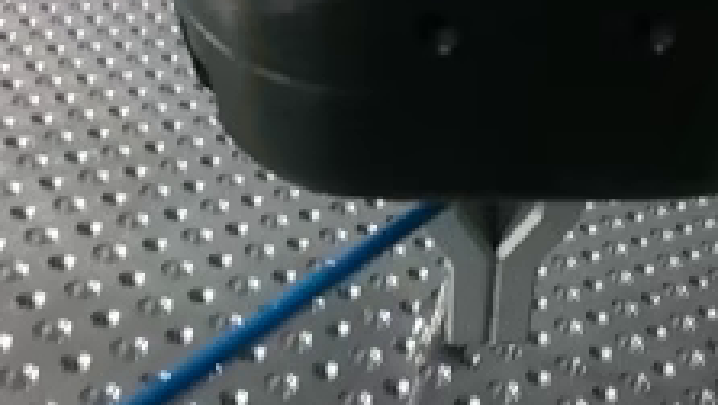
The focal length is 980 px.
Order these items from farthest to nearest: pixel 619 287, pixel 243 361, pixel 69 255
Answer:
pixel 619 287 → pixel 69 255 → pixel 243 361

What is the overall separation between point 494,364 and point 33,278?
0.13m

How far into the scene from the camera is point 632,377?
28.8 centimetres

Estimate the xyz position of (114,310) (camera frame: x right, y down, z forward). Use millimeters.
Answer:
(-66, 29, 269)

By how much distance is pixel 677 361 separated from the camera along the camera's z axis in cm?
29.8

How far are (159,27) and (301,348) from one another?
227 mm

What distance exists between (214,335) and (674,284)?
168 mm

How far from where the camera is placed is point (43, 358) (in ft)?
0.81

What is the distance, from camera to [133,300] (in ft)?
0.90

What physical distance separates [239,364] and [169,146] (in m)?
0.12

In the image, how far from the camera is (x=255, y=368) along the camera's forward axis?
0.846 ft

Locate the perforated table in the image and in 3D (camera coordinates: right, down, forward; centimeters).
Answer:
[46, 146], at (-10.5, -1.9, 33.9)

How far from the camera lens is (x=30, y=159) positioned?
1.088ft

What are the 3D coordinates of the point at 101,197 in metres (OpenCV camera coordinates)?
(-0.082, -0.001, 0.319)

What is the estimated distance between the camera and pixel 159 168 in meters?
0.34

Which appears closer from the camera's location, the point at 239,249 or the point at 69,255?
the point at 69,255

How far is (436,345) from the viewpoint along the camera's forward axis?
28.2cm

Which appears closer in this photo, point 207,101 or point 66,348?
point 66,348
